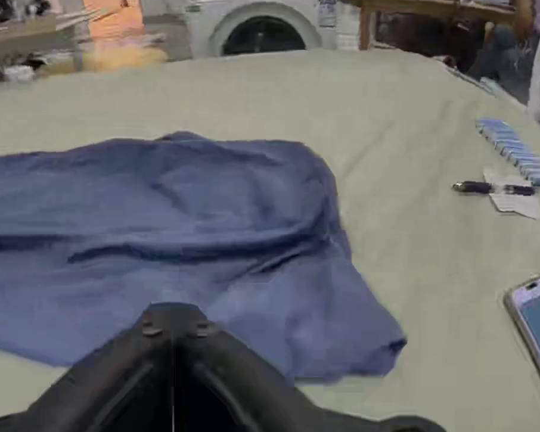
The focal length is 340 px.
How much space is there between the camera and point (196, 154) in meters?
0.39

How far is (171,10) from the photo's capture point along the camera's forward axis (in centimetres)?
500.7

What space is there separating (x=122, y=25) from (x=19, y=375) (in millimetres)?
6449

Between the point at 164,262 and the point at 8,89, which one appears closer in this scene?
the point at 164,262

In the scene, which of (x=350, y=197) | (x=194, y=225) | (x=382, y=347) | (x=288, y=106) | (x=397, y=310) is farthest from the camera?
(x=288, y=106)

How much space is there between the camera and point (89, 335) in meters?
0.23

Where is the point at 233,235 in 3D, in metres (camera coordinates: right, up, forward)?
(-0.032, -0.017, 0.299)

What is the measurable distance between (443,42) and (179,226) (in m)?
1.99

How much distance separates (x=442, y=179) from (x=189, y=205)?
0.33 metres

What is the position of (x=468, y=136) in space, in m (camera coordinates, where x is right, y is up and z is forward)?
(0.346, 0.115, 0.520)

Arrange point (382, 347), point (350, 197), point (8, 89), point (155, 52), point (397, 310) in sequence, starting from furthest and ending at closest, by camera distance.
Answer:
point (155, 52)
point (8, 89)
point (350, 197)
point (397, 310)
point (382, 347)

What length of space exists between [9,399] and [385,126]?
0.59 meters

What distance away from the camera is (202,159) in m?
0.39

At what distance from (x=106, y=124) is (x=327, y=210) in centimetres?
43.5

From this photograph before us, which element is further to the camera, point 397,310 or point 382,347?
point 397,310

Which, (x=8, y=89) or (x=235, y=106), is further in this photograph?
(x=8, y=89)

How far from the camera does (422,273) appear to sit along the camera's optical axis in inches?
12.01

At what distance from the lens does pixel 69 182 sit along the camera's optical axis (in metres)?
0.37

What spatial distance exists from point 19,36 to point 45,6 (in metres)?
2.84

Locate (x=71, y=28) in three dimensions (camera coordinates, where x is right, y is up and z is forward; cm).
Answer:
(-72.7, 71.2, 99.0)

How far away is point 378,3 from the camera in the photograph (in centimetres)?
108.5

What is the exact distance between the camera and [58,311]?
236 millimetres

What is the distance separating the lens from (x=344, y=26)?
1.19 metres
